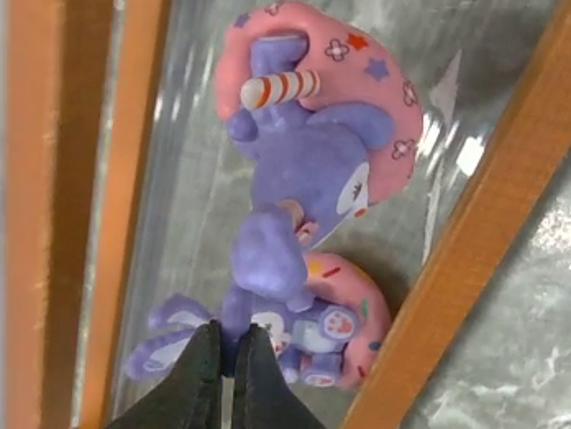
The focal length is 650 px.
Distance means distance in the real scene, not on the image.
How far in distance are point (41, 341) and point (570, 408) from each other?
19.1 centimetres

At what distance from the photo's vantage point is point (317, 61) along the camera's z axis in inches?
6.51

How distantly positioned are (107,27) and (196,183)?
22.9cm

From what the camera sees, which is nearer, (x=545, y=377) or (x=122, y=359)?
(x=545, y=377)

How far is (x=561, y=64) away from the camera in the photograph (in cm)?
17.7

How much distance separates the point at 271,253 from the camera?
5.30 inches

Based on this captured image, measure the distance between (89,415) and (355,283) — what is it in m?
0.26

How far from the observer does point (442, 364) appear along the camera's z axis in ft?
0.86

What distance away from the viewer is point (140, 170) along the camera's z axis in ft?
1.04

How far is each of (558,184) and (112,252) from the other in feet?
0.75

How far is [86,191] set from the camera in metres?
0.11

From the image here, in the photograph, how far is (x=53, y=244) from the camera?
109 mm

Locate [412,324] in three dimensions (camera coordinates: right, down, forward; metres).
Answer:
(0.045, 0.039, 0.230)

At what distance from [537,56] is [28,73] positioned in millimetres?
137

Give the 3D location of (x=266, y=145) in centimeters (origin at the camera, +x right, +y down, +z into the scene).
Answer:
(-0.5, -1.7, 16.2)

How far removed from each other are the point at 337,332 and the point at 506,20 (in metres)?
0.12

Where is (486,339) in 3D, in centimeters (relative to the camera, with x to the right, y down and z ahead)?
(7.6, 4.7, 24.5)

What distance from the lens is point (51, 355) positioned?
0.12 metres

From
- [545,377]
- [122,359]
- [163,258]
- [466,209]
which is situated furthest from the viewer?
[122,359]

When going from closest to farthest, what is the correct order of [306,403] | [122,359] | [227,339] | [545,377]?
[227,339]
[545,377]
[306,403]
[122,359]

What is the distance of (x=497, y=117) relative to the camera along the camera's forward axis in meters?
0.22

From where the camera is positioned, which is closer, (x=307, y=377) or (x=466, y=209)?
(x=466, y=209)
